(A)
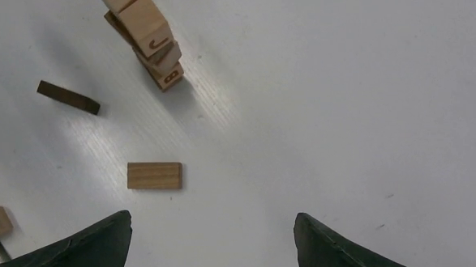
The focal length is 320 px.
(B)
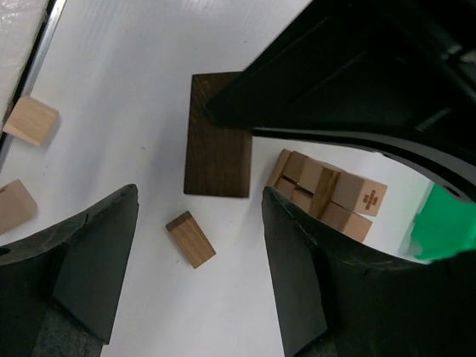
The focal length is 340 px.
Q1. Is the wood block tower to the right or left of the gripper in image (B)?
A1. Right

